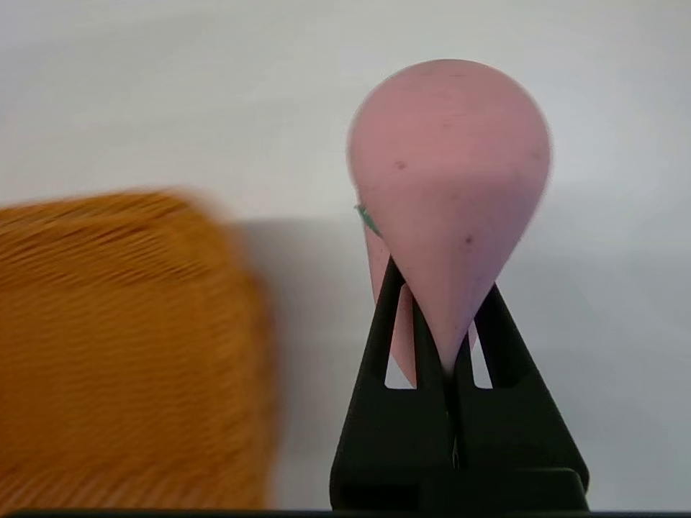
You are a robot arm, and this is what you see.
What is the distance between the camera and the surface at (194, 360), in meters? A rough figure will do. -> ~0.31 meters
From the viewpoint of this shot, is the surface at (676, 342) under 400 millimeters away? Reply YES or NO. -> YES
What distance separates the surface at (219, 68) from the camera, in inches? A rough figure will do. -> ~13 inches
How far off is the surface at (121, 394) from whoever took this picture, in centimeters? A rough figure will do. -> ~32 centimeters
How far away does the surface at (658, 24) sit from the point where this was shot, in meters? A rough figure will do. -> ~0.24 meters
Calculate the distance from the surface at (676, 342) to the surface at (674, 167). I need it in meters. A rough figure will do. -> ~0.10 meters
